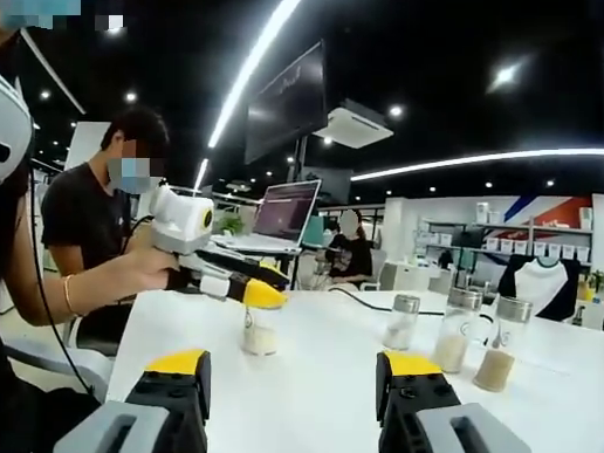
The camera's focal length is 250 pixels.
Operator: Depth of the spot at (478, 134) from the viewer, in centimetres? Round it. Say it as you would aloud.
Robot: Two hundred eighty-nine centimetres
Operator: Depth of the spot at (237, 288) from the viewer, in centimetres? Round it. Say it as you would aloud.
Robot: Twenty-six centimetres
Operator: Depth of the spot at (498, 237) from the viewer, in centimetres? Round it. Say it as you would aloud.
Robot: Three hundred eighty-three centimetres
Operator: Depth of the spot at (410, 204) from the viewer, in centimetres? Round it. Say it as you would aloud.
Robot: Five hundred sixty-five centimetres
